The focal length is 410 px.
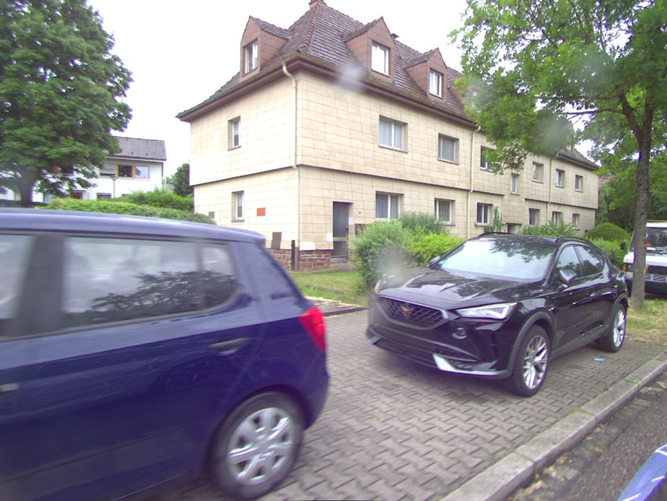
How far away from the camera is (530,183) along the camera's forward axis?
2324 centimetres

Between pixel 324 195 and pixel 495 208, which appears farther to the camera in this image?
pixel 495 208

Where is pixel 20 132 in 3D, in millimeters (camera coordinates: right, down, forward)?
(-15632, -5677, 20732)

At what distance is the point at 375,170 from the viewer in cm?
1469

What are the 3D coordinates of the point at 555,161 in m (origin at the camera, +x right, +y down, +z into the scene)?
(13.74, -5.28, 25.42)

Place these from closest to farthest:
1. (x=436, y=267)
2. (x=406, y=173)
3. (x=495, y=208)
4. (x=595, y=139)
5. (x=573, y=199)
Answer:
(x=436, y=267) → (x=595, y=139) → (x=406, y=173) → (x=495, y=208) → (x=573, y=199)

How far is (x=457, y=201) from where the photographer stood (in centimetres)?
1861

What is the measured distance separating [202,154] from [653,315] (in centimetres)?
1594

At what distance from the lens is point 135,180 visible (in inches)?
1522

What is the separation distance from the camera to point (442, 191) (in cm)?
1777

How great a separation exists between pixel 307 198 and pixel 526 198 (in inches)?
610

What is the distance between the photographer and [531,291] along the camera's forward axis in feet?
12.6

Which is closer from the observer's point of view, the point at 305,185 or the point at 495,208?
the point at 305,185

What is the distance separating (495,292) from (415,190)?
515 inches

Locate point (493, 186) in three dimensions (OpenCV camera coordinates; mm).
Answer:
(7978, -3074, 20497)

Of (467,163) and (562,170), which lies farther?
(562,170)

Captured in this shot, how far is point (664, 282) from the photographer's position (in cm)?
1089

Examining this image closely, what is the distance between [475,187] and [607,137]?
903 cm

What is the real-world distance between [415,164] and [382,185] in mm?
2058

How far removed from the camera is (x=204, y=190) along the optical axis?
17809 millimetres

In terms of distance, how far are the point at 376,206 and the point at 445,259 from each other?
10.4m

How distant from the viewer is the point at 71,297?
7.77ft

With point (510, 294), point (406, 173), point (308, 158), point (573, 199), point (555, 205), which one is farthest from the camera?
point (573, 199)
